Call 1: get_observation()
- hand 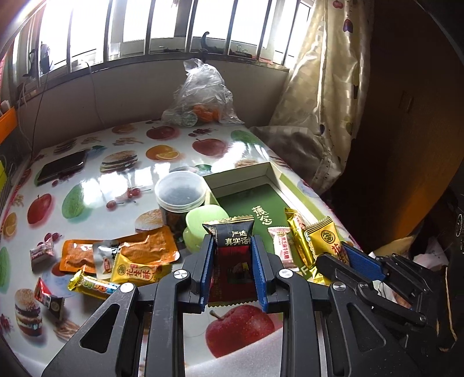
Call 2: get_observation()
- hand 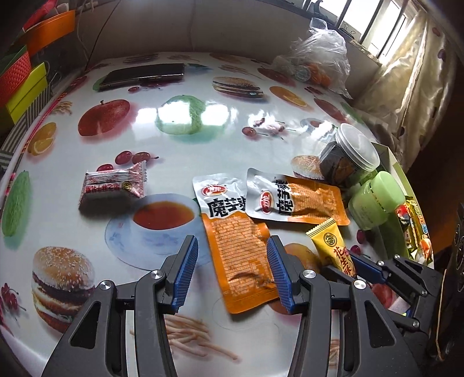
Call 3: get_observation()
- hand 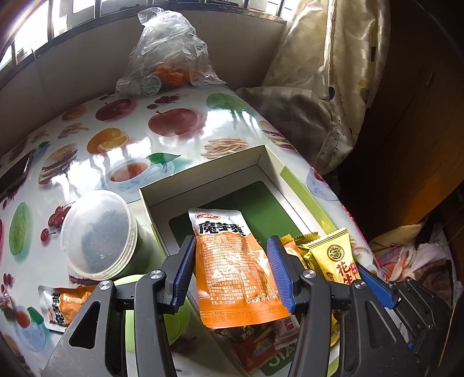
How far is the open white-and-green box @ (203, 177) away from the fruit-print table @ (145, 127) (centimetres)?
15.3cm

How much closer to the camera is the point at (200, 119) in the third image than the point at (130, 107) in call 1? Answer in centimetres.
19.6cm

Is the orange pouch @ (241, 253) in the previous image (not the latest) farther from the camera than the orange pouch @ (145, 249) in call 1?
no

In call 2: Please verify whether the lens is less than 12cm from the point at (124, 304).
yes

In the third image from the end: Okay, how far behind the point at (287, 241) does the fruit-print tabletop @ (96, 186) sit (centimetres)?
4.1cm

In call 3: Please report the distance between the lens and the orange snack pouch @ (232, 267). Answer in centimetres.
11.6cm

